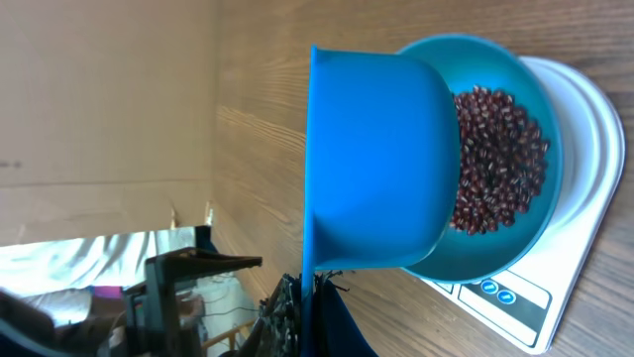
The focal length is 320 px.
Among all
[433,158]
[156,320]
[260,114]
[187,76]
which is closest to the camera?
[433,158]

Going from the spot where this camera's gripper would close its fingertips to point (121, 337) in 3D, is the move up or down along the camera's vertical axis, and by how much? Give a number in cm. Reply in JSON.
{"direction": "down", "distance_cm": 8.2}

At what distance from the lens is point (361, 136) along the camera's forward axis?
0.095 metres

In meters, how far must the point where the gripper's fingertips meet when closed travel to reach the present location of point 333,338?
0.036

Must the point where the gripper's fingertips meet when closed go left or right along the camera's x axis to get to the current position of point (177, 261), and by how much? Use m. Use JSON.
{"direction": "left", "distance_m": 0.105}

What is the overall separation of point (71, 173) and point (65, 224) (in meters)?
0.144

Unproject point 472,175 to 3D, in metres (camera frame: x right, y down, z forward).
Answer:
(0.121, -0.001, 0.247)

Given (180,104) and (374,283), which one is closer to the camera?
(374,283)

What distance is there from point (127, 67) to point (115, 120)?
130 millimetres

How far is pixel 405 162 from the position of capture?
96mm

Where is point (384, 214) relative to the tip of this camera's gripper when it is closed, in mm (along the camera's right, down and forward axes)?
(21, -24, 1)

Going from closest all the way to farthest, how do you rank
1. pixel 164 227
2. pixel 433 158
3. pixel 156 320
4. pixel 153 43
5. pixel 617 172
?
pixel 433 158
pixel 617 172
pixel 156 320
pixel 153 43
pixel 164 227

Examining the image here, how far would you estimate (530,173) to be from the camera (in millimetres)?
219

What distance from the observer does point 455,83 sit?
25.8 cm

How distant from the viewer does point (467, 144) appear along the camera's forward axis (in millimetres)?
249

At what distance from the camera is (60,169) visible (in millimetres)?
755

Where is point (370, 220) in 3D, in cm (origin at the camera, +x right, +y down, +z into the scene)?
(1.7, 1.3, 9.5)

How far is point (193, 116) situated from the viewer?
878mm

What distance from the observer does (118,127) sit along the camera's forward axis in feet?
2.577

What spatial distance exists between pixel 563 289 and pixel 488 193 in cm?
8.2

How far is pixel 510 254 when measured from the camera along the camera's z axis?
0.632 feet

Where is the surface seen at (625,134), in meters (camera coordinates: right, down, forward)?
(0.206, -0.028, 0.211)

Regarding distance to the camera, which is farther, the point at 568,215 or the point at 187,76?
the point at 187,76

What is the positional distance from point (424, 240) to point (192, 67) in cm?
86.2

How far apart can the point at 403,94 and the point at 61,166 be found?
2.966 feet

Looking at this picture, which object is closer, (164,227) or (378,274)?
(378,274)

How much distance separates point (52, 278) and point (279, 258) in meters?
0.887
